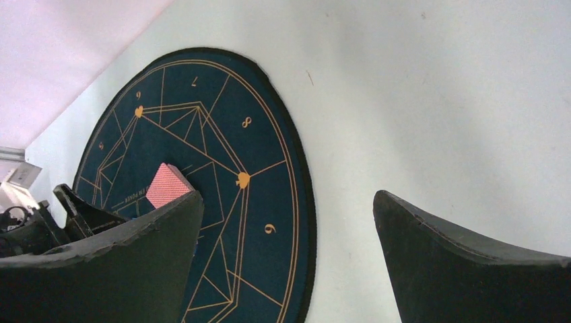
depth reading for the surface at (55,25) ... 0.528 metres.
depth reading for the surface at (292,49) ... 0.385 metres.
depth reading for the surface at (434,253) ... 0.086 metres.
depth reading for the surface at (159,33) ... 0.555 metres.
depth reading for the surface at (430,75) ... 0.290 metres.
